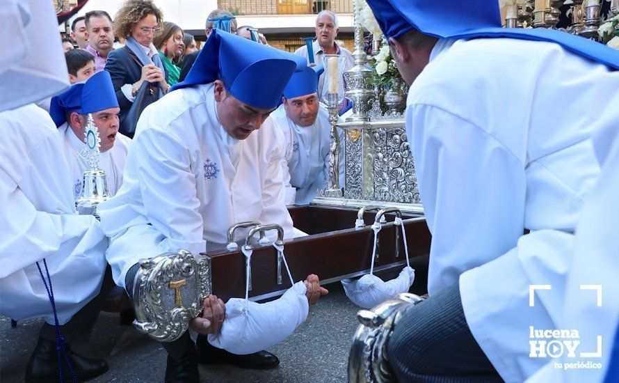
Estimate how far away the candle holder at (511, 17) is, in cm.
388.9
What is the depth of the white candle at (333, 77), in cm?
436.7
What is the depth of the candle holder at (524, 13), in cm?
434.8
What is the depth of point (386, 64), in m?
4.227
